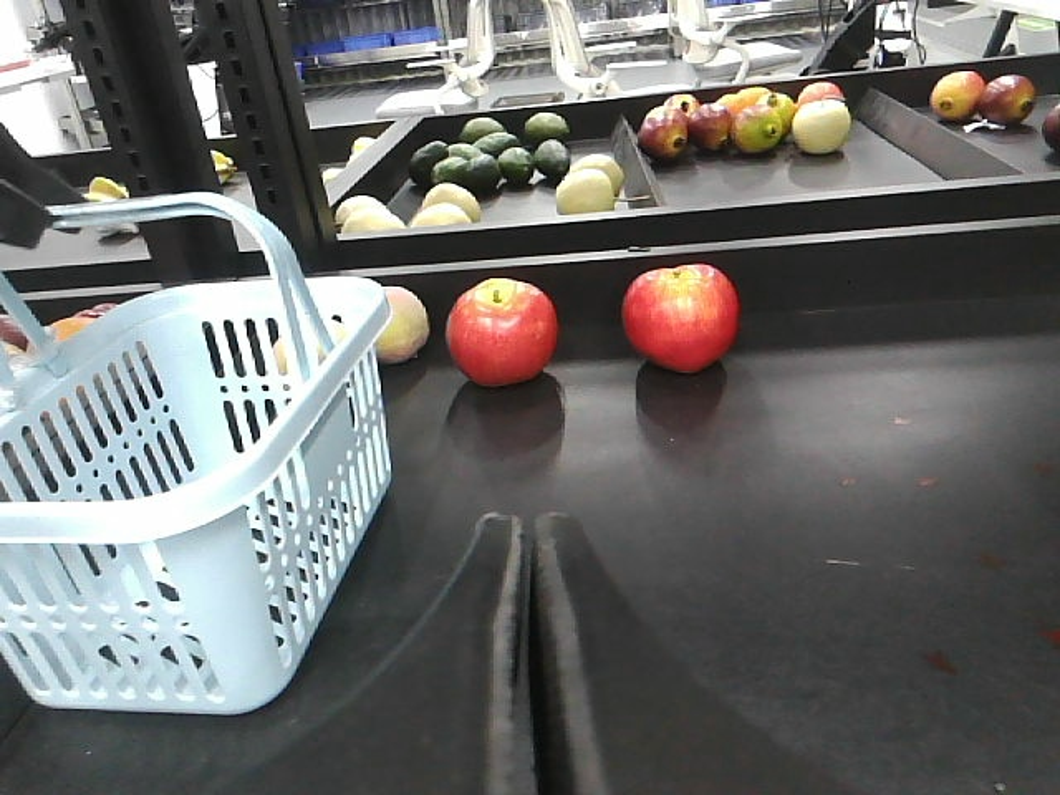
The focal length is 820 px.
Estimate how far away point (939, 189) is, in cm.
83.4
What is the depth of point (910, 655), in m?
0.41
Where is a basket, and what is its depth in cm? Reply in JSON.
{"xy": [192, 487], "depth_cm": 34.5}
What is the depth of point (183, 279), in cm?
88.6
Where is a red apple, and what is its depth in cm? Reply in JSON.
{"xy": [679, 310], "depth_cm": 66.8}
